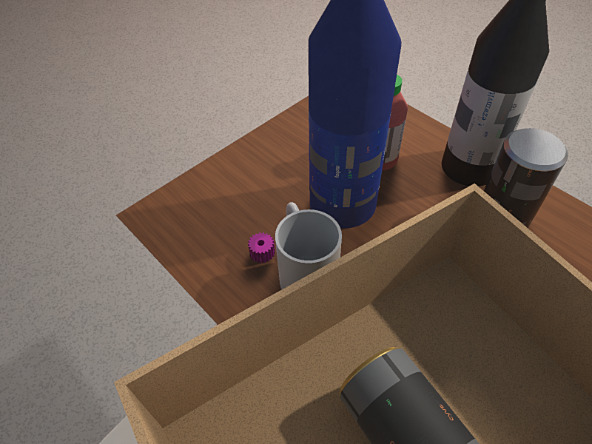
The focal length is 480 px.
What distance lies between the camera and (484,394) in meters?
0.47

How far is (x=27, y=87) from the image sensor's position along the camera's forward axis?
232.1cm

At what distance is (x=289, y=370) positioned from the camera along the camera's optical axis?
19.49 inches

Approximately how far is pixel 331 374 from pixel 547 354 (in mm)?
224

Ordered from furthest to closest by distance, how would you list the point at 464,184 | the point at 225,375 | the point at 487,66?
the point at 464,184 → the point at 487,66 → the point at 225,375

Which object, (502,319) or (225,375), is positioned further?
(502,319)

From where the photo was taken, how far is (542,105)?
213.0 cm

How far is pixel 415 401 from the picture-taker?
40.0cm

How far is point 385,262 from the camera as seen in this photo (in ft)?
1.59

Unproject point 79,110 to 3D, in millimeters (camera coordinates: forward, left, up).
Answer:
(2200, 987, 508)

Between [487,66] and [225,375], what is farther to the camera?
[487,66]

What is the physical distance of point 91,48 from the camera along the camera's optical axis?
2519mm

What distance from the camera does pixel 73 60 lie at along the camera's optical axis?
2.46 meters

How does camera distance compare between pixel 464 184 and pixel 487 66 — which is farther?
pixel 464 184

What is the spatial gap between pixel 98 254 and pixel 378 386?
149.5cm

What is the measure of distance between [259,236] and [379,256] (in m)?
0.17

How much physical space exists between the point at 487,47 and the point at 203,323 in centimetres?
123.0

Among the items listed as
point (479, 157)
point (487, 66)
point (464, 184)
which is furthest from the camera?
point (464, 184)

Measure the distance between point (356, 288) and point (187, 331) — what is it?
112.5 cm

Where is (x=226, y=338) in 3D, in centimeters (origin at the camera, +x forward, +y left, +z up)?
(41.0, 5.9, -9.9)

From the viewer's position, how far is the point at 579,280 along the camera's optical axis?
418mm

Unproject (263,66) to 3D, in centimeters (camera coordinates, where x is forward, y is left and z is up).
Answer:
(237.6, 16.2, 76.7)

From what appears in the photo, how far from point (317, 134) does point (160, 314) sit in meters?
1.19
